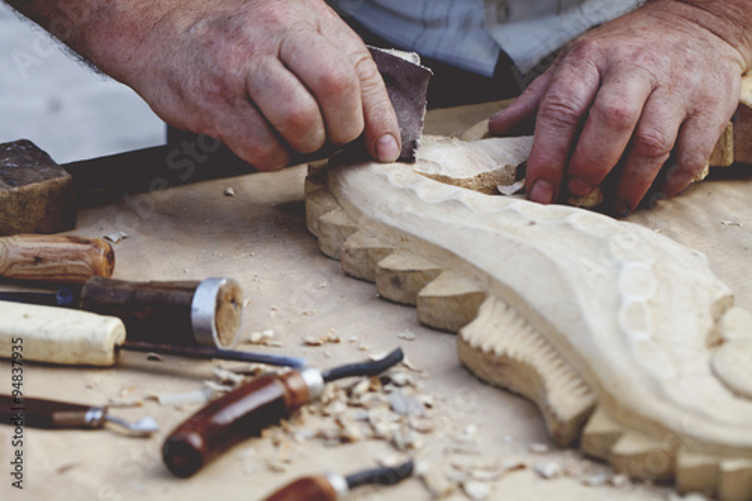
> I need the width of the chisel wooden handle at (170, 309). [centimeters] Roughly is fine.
about 3 cm
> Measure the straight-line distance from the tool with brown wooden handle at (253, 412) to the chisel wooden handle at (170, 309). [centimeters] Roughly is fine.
about 10 cm
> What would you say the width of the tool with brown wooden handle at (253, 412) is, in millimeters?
about 24 mm
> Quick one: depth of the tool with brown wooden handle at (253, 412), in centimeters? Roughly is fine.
about 62 cm
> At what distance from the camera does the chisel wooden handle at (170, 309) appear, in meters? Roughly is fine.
about 0.68 m
